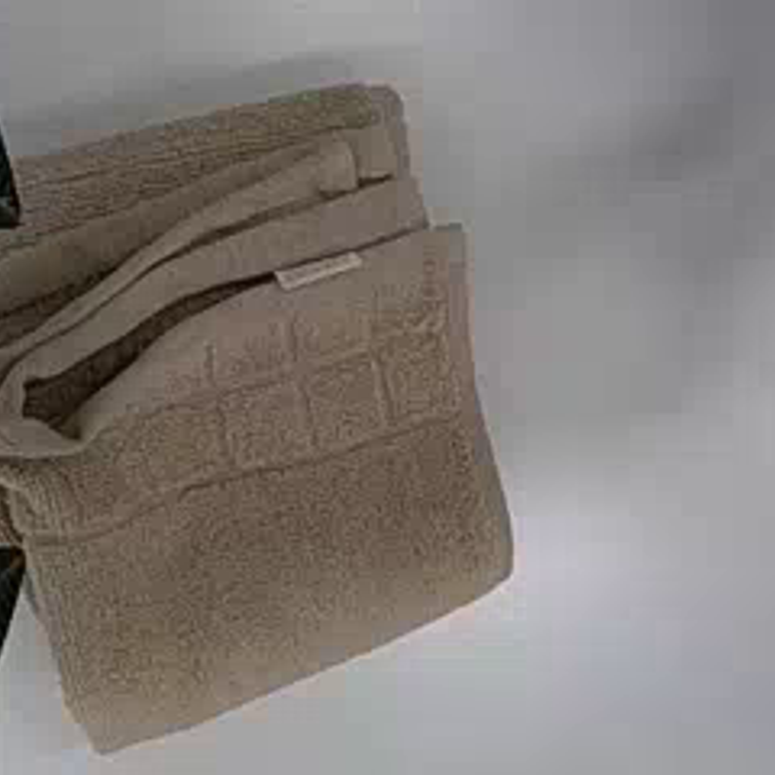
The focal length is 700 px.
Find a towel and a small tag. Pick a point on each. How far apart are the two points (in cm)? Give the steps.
Towel: at (192, 372), depth ≈ 22.8 cm
Small tag: at (292, 279), depth ≈ 22.3 cm
Offset in the image plane ≈ 4.4 cm
Depth offset = 22.8 - 22.3 = 0.5 cm
Total distance = √(offset in the image plane² + depth offset²) = √(4.4² + 0.5²) = 4.4 cm
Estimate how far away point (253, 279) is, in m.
0.225
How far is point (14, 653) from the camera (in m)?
0.267
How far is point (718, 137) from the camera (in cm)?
31.2
